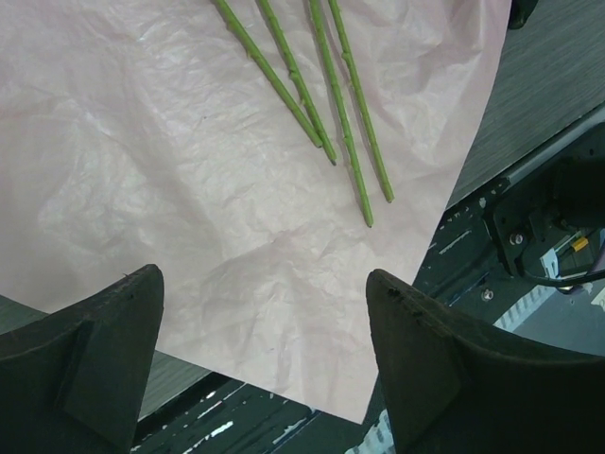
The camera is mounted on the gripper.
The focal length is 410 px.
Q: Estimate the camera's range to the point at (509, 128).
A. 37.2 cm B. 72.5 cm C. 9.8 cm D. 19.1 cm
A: A
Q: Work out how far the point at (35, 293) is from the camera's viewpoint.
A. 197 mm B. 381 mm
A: A
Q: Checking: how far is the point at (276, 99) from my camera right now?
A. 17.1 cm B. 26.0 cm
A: B
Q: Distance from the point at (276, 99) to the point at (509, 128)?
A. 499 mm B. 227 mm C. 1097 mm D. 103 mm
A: B
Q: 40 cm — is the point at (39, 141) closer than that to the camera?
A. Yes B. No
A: A
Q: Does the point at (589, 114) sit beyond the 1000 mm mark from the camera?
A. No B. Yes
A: A
